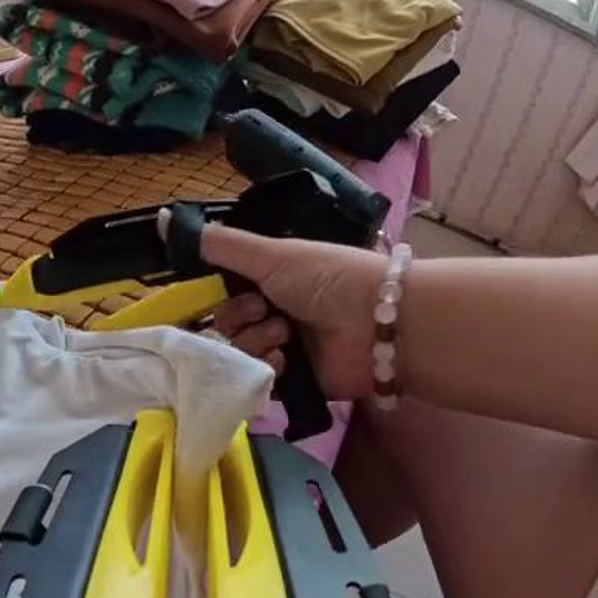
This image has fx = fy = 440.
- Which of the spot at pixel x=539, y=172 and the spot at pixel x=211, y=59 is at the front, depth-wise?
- The spot at pixel x=211, y=59
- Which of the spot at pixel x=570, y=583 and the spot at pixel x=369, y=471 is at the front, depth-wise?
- The spot at pixel x=570, y=583
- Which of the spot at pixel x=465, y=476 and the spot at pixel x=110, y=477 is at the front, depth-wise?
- The spot at pixel x=110, y=477
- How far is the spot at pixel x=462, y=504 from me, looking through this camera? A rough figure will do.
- 27 centimetres
